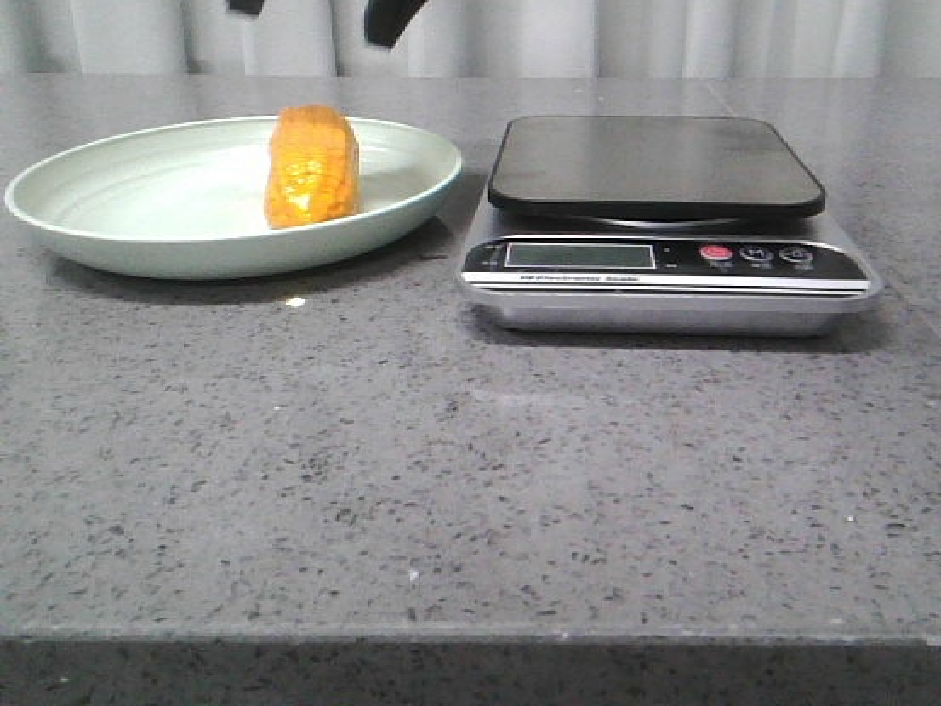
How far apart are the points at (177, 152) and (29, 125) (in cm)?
44.7
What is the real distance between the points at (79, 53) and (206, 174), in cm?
46.6
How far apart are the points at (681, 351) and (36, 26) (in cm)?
78.8
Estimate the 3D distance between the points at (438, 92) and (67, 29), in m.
0.377
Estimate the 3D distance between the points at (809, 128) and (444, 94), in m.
0.361
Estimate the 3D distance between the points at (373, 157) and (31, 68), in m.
0.513
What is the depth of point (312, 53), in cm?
75.5
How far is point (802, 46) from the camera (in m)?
0.809
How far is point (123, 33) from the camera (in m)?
0.750
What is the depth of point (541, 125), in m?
0.785
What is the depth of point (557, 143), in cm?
78.2
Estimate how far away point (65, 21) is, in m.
0.812
